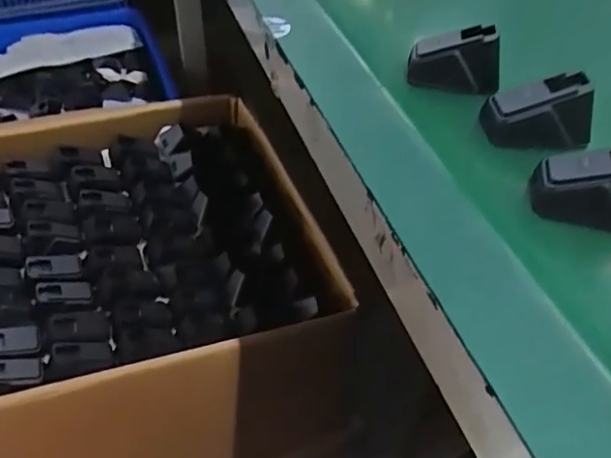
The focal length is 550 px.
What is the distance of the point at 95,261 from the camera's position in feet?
2.282

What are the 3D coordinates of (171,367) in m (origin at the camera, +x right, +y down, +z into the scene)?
(-0.145, 0.150, 0.600)

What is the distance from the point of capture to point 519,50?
1.127m

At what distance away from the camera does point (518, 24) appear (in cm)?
107.3

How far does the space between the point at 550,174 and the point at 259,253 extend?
48.8 cm

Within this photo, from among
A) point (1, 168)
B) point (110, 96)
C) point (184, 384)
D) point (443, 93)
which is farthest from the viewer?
point (110, 96)

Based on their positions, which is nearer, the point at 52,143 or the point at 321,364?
the point at 321,364

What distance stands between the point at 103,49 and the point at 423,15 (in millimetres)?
771

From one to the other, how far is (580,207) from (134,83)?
114.1cm

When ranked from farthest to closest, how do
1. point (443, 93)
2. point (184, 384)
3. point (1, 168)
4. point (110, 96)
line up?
point (110, 96)
point (1, 168)
point (184, 384)
point (443, 93)

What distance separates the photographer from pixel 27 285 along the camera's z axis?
2.167ft

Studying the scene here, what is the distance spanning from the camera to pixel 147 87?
49.41 inches

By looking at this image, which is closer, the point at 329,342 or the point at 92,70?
the point at 329,342

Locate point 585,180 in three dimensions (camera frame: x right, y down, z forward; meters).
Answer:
(0.157, -0.027, 0.309)

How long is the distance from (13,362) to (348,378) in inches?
14.43

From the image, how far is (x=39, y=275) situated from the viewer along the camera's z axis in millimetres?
652

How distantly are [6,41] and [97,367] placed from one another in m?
1.125

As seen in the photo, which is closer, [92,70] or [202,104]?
[202,104]

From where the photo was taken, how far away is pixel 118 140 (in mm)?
810

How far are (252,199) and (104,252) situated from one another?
0.204m

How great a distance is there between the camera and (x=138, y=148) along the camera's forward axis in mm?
819

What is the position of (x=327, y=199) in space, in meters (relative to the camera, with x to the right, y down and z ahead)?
(0.032, -0.043, 0.807)

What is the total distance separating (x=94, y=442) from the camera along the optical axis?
606 millimetres
